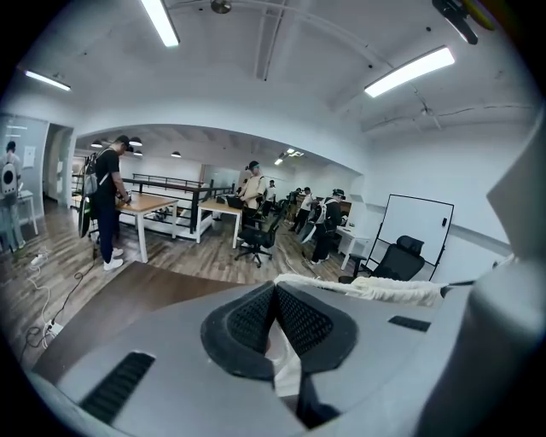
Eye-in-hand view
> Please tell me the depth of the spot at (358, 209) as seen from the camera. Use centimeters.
282.4 cm, roughly.
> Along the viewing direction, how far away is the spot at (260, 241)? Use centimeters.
Roughly 196.5 cm.
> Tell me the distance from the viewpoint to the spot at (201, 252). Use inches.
Depth: 76.0 in.
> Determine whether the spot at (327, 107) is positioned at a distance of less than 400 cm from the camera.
Yes
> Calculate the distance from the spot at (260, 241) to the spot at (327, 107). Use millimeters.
Around 2996 mm, point to point.
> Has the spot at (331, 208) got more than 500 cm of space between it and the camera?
No
